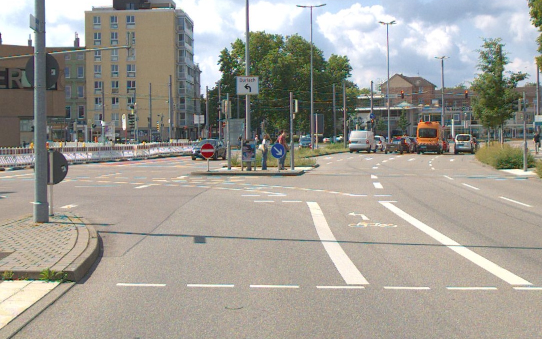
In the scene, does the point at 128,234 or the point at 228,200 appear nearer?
the point at 128,234

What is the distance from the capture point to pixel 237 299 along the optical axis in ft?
26.3

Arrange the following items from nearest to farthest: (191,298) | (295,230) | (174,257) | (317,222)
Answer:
(191,298), (174,257), (295,230), (317,222)

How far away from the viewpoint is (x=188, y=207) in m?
17.9

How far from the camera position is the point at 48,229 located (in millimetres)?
12581

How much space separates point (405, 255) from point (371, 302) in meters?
3.39

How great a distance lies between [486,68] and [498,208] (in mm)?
29335

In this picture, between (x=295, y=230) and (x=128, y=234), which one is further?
(x=295, y=230)

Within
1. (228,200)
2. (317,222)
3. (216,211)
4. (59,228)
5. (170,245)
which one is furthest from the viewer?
(228,200)

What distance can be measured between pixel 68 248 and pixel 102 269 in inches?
38.2

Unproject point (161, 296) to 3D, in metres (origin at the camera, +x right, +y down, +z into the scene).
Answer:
(-1.08, 1.19, 8.02)

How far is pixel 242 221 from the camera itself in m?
15.3

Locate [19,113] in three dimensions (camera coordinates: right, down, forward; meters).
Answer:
(-17.36, -3.71, 55.69)

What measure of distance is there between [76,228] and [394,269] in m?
5.47

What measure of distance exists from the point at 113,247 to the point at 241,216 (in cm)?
495

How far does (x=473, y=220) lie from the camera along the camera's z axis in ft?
51.7

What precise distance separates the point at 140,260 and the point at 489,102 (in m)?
38.0

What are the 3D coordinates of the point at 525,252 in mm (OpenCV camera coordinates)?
(3554, 1097, 11351)

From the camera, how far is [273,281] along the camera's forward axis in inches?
355

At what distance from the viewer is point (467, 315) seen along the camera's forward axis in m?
7.28

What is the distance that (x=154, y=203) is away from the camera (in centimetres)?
1901

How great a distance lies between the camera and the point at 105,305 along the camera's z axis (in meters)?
7.58

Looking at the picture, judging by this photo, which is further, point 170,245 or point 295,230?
point 295,230
